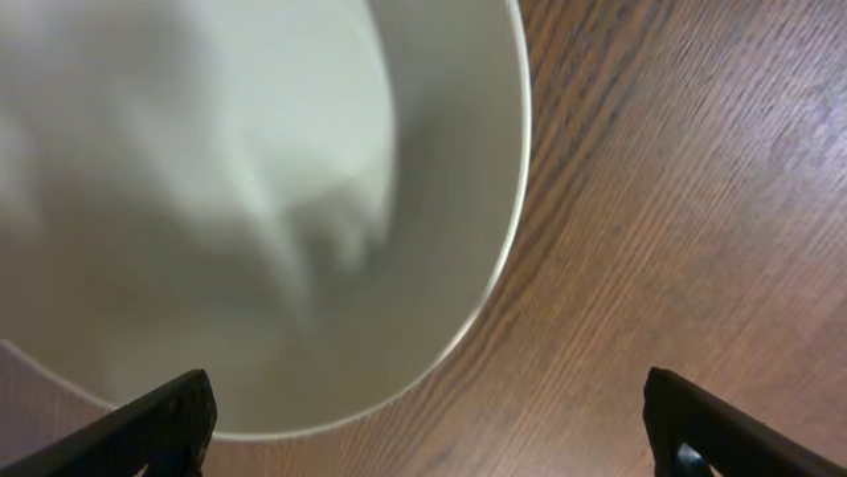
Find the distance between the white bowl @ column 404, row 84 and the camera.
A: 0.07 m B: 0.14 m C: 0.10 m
B
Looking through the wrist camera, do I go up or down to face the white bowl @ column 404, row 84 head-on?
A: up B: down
A
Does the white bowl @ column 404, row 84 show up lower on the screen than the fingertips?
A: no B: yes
A
